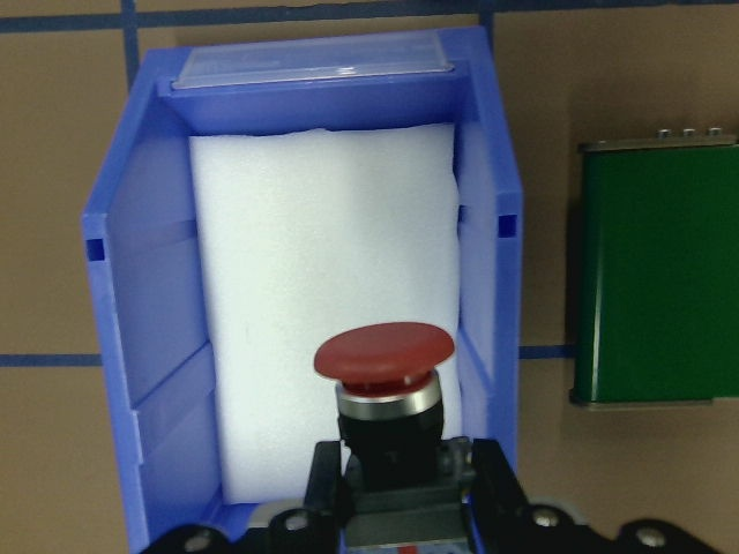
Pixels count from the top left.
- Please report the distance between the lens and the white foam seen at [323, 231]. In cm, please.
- 35.2 centimeters.
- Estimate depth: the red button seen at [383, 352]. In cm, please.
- 13.2 centimeters.
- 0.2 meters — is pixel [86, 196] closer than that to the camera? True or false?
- False.
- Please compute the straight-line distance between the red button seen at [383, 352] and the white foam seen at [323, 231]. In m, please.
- 0.228 meters.
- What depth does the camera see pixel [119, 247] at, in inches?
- 10.3 inches.
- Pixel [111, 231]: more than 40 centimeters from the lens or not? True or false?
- False.
